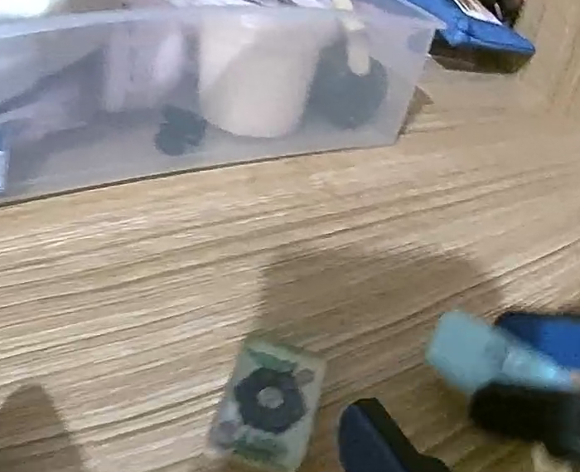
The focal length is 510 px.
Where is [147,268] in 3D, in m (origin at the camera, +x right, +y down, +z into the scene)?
(-0.049, 0.011, 0.172)

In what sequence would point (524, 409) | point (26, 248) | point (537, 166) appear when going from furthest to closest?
point (537, 166), point (26, 248), point (524, 409)

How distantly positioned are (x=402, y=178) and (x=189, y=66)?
12.2cm

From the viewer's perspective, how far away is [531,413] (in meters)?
0.12

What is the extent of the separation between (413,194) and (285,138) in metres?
0.07

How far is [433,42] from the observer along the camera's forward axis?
39.5 cm

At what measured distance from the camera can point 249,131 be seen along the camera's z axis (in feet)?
0.71

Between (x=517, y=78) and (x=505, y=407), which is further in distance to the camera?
(x=517, y=78)

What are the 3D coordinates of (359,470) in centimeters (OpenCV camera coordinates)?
(1.8, 5.0, 10.3)

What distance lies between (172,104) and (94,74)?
0.114 feet

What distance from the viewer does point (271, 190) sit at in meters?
0.22

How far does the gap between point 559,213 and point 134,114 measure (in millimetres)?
238

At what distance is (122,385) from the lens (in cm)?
13.6

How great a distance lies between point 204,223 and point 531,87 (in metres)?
0.38

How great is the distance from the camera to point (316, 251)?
197 mm

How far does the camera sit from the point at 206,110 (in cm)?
19.8

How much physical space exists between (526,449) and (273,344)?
0.321 feet

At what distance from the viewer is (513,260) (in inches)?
8.84

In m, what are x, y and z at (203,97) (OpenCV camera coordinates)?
(-0.032, -0.054, 0.193)

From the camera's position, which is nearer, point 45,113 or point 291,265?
point 45,113

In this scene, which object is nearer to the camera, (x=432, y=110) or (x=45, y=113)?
(x=45, y=113)

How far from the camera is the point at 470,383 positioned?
13.4 centimetres

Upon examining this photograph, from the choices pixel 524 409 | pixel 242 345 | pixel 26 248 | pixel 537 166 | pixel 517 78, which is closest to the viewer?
pixel 524 409
